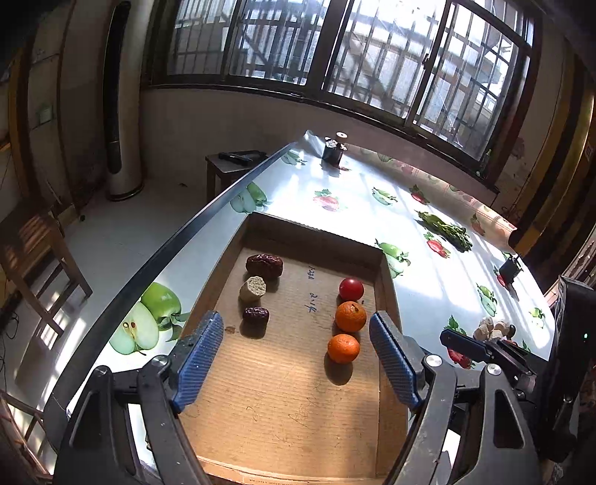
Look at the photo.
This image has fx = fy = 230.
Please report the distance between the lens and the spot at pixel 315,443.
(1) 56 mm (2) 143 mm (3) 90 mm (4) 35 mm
(2) 143 mm

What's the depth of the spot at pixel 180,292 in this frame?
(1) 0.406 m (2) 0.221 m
(2) 0.221 m

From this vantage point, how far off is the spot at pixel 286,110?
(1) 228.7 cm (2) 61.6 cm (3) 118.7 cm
(3) 118.7 cm

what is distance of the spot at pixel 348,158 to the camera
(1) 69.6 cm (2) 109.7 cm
(1) 69.6 cm

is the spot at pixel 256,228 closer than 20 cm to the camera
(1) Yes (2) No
(2) No

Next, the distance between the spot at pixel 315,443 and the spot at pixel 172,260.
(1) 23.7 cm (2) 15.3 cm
(1) 23.7 cm

